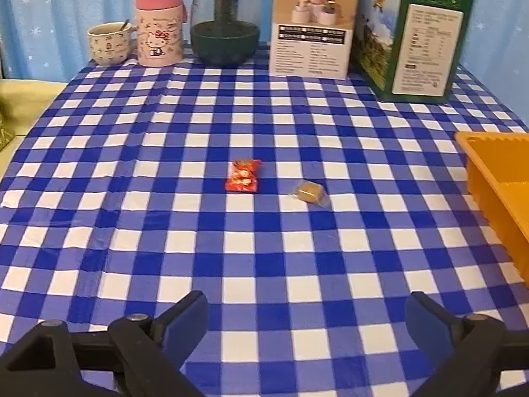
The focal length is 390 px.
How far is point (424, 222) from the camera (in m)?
0.417
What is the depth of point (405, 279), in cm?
35.8
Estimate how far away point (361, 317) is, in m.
0.322
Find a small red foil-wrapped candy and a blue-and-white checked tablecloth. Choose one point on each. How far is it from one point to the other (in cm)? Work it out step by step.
Small red foil-wrapped candy: at (243, 176), depth ~ 42.2 cm
Blue-and-white checked tablecloth: at (213, 238), depth ~ 36.9 cm
Gap across the image ~ 6.6 cm
Depth gap = 42.2 - 36.9 = 5.3 cm
Straight-line distance = sqrt(gap across the image**2 + depth gap**2) = sqrt(6.6**2 + 5.3**2) = 8.5 cm
